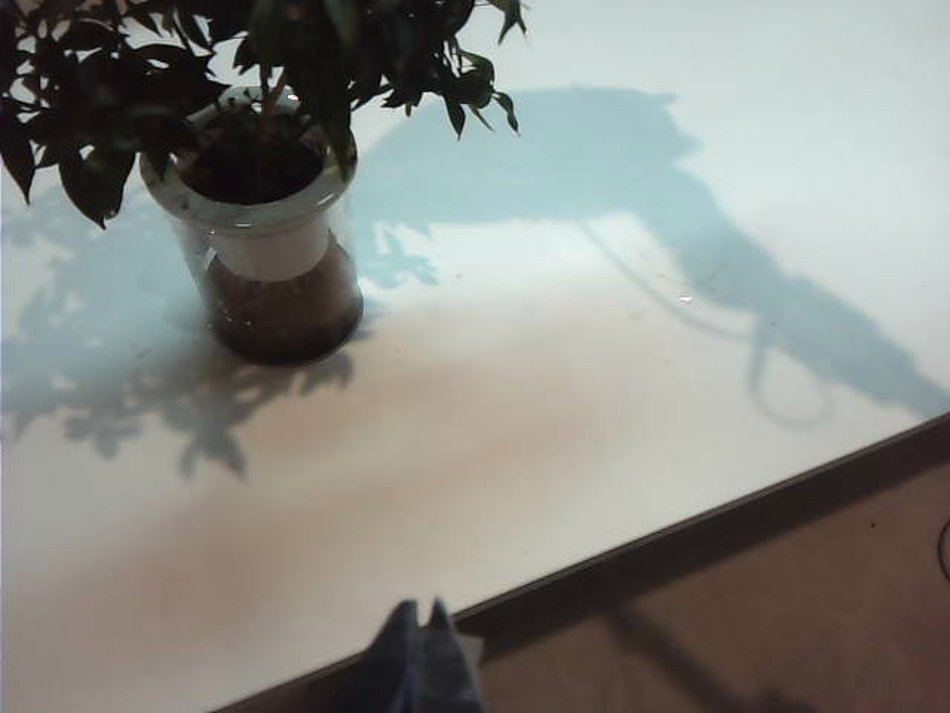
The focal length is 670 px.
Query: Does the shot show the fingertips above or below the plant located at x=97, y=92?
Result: below
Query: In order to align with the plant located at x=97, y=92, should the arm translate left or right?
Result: left
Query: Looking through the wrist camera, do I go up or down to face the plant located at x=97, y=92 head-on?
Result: up
